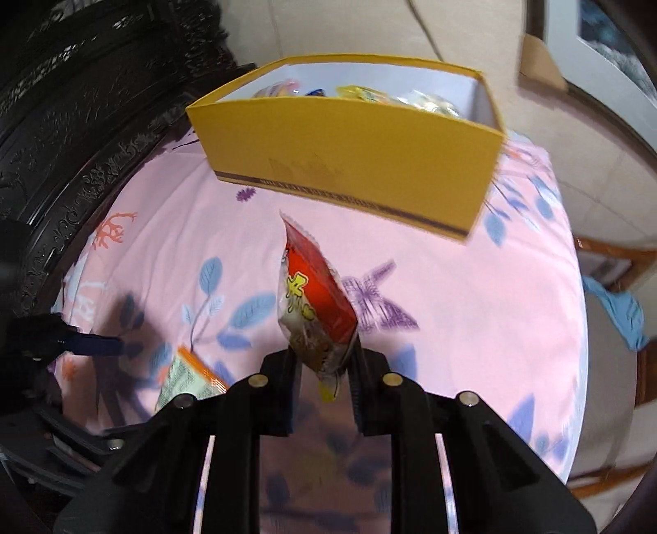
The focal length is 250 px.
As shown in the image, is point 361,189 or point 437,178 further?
point 361,189

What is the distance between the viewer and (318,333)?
0.278 ft

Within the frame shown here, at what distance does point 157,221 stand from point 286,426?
1.116ft

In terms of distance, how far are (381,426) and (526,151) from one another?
18.20 inches

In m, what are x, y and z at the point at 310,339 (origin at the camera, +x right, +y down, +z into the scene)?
(-0.005, 0.025, 0.086)

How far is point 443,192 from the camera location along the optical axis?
183mm

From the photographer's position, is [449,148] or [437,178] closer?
[449,148]

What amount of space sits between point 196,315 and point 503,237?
0.31m

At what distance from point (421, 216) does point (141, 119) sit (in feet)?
1.74

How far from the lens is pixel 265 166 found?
249 mm

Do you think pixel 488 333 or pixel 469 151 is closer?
pixel 469 151

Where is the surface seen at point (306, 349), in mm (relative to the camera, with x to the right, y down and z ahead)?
(-7, 29, 88)

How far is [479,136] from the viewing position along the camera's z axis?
128 mm

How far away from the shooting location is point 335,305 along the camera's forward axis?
83mm

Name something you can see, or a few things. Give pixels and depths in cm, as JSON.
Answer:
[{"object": "red-topped snack packet", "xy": [314, 304], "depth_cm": 8.4}, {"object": "yellow box", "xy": [361, 160], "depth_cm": 19.3}]

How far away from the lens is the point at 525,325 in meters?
0.16

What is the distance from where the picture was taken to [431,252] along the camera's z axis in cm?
21.4

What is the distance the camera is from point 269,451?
0.463 feet
